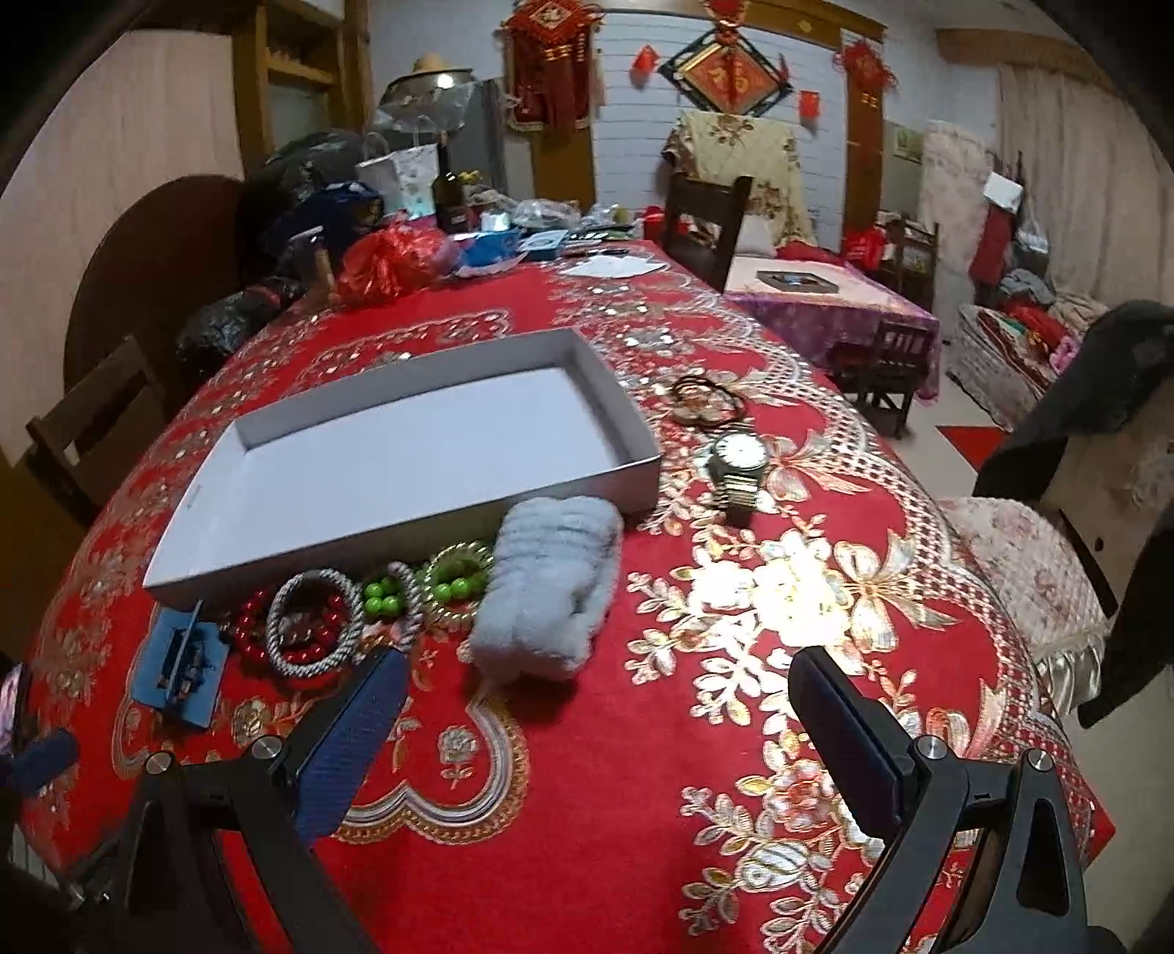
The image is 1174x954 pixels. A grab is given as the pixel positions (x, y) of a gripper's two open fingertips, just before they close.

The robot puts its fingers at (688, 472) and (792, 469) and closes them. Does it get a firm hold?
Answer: Yes

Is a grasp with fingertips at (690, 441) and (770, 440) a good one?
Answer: No

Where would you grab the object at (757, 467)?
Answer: [[697, 473], [785, 474]]

